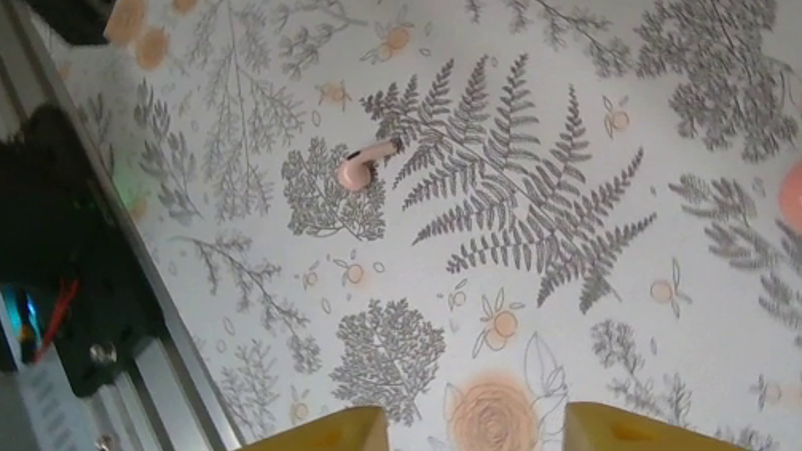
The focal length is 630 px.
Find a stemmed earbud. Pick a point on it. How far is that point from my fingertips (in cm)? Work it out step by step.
Where the fingertips would meet: pixel (476, 432), depth ≈ 9.3 cm
Stemmed earbud: pixel (365, 164), depth ≈ 31.1 cm
Ahead = object depth − fingertip depth = 31.1 − 9.3 = 21.8 cm
Right of the fingertips ≈ -5.2 cm
Down from the fingertips ≈ -5.1 cm
Total distance = √(ahead² + right² + down²) = √(21.8² + (-5.2)² + (-5.1)²) = 23.0 cm
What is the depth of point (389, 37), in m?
0.32
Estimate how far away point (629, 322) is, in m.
0.25
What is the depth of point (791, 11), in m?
0.25
